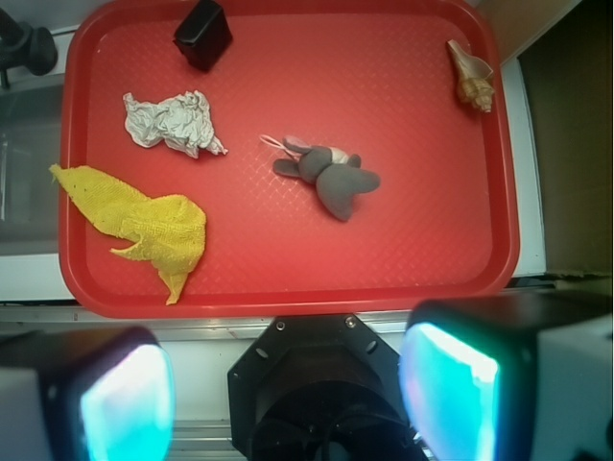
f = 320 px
For this image, determine the depth of the black box. Tell me briefly. That's 250 mm.
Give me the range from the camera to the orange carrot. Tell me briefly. I can't spot any orange carrot.
